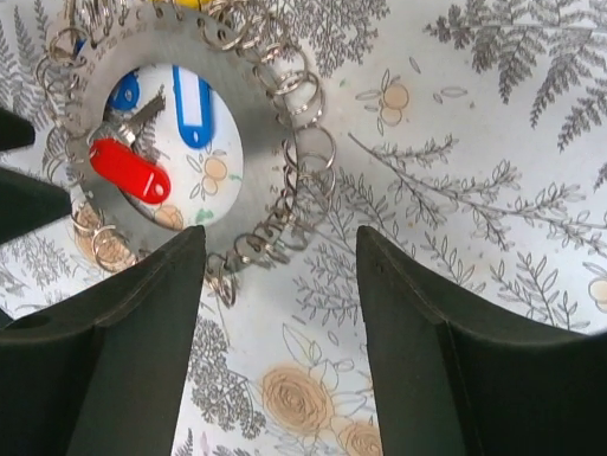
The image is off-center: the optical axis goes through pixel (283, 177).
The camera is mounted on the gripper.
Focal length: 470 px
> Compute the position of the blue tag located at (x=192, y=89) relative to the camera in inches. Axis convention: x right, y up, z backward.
-1.7, 1.7, -8.8
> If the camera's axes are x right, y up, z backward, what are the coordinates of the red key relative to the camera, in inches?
-3.5, 0.3, -9.8
